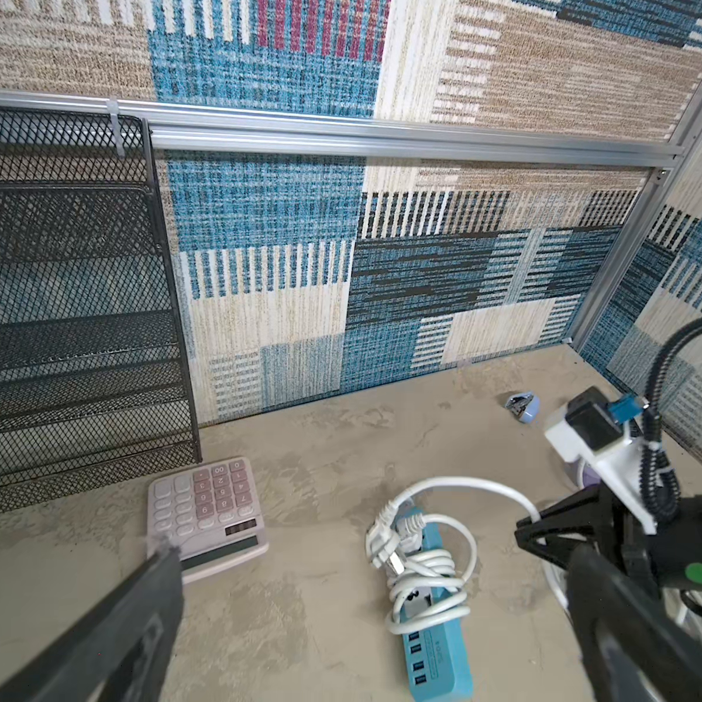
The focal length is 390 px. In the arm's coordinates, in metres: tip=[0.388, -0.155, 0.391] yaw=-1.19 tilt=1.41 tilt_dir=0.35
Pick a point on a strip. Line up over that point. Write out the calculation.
Strip: pixel (434, 639)
Spot straight below the gripper: below the image
Error right in the image ~ 0.098 m
Error up in the image ~ 0.093 m
Image right, in the arm's axes = (cos(yaw), sin(yaw)) = (cos(-1.19), sin(-1.19)) = (0.372, -0.928)
Image up, in the arm's axes = (-sin(yaw), cos(yaw)) = (0.928, 0.372)
Move = error right * image right + error up * image up = 0.098 * (0.372, -0.928) + 0.093 * (0.928, 0.372) = (0.123, -0.056) m
Goal = tip + move = (0.388, -0.155) + (0.123, -0.056) = (0.511, -0.211) m
Length of the move = sqrt(0.123**2 + (-0.056)**2) = 0.135 m
Lined up before moving (within 0.02 m)? 0.135 >= 0.02, so no
